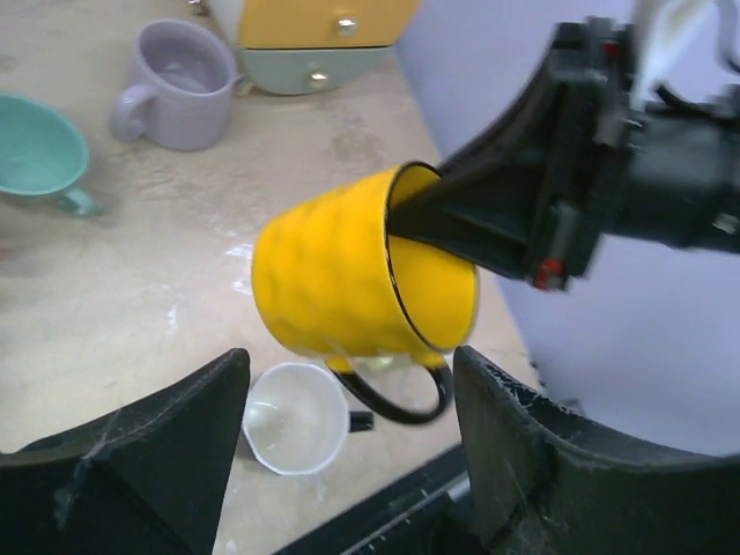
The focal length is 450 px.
If the yellow cup were mistakenly moved to exactly where the blue mug is, would it shift to the right or left?
Left
Cropping in from just one edge, from which edge, bottom or top, would the yellow cup survive longer than the blue mug?
Top
If the yellow cup started tipping sideways toward the blue mug, which side of the yellow cup, left or right as the camera sees it, would need a brace?
Left
